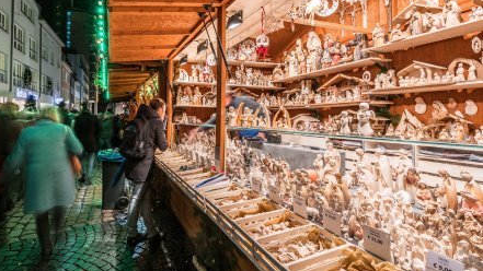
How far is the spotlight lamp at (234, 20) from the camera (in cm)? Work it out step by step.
Opposite edges: (241, 10), (227, 29)
True size ≈ 38.8 cm
Size in the image = √((241 − 227)² + (29 − 10)²) = 24 px
Focal length ≈ 290 px
Distance = focal length × true size / size in the image = 290 × 38.8 / 24 = 468.8 cm
